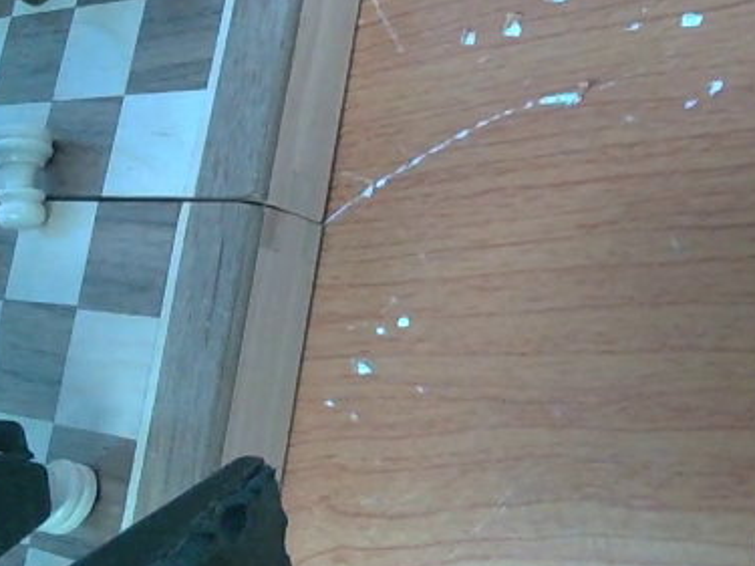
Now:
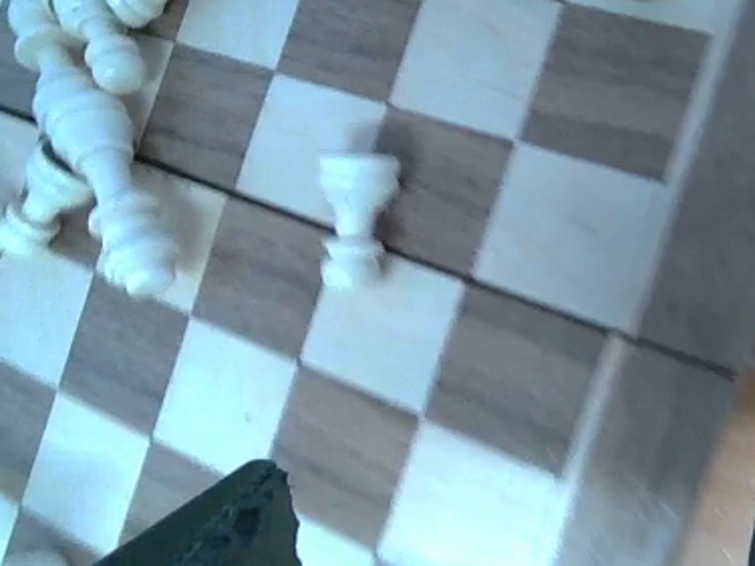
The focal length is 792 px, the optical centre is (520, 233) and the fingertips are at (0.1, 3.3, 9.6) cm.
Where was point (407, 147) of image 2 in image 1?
[62, 124]
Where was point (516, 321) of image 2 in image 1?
[128, 215]
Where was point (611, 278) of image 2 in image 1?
[181, 163]
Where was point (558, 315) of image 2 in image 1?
[152, 200]
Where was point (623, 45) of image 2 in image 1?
[181, 9]
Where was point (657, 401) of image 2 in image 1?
[211, 238]
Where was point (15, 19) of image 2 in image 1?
out of view
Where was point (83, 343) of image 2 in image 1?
out of view
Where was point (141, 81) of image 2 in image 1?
out of view
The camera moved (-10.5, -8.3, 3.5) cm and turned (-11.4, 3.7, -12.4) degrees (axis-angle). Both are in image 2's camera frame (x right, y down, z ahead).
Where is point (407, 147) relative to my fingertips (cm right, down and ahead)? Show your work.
In image 1: (62, 124)
Lens distortion: small
With the camera's turn undone = (62, 124) rotated by (11.4, -3.7, 12.4) degrees = (15, -165)
Shift in x = 15 - 407 = -392 px
Pixels from centre = 15 - 520 = -505 px
Depth = (focal length * move right - pixels from centre * move ahead) / shift = (792 * (-10.5) - (-505) * 3.5) / (-392) = (-8316 - (-1767.5)) / (-392) = -6548.5 / (-392) = 16.7 cm
Right of the camera = (x - centre x) * depth / focal length = (407 - 520) * 16.7 / 792 = -2.4 cm
Down from the camera = (y - centre y) * depth / focal length = (147 - 233) * 16.7 / 792 = -1.8 cm
Offset = (right, down, depth) - fingertips = (-2.4, -1.8, 16.7) - (0.1, 3.3, 9.6) = (-2.5, -5.1, 7.1) cm
Is that point where the fingertips would close? no
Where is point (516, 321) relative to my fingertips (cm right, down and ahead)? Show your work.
In image 1: (128, 215)
Lens distortion: small
With the camera's turn undone = (128, 215) rotated by (11.4, -3.7, 12.4) degrees = (78, -45)
Shift in x = 78 - 516 = -438 px
Pixels from centre = 78 - 520 = -442 px
Depth = (focal length * move right - pixels from centre * move ahead) / shift = (792 * (-10.5) - (-442) * 3.5) / (-438) = (-8316 - (-1547)) / (-438) = -6769 / (-438) = 15.5 cm
Right of the camera = (x - centre x) * depth / focal length = (516 - 520) * 15.5 / 792 = -0.1 cm
Down from the camera = (y - centre y) * depth / focal length = (321 - 233) * 15.5 / 792 = 1.7 cm
Offset = (right, down, depth) - fingertips = (-0.1, 1.7, 15.5) - (0.1, 3.3, 9.6) = (-0.2, -1.6, 5.9) cm
Is that point where the fingertips would close? no
